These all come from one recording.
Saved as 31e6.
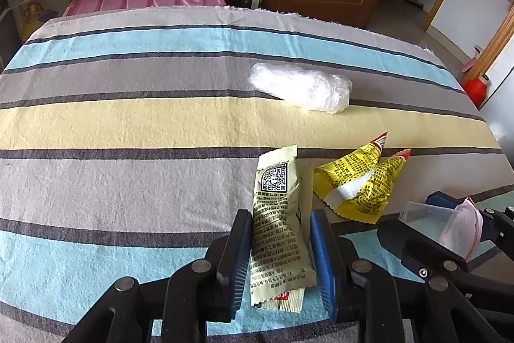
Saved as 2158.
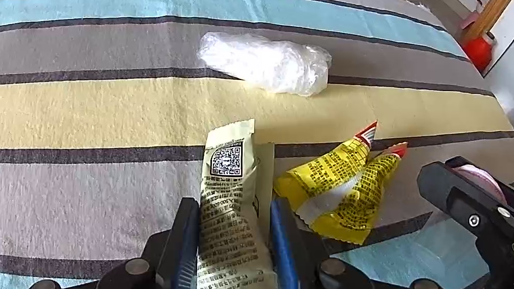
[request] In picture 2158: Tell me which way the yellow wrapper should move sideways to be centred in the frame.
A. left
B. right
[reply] A.
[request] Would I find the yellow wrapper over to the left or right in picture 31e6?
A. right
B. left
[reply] A.
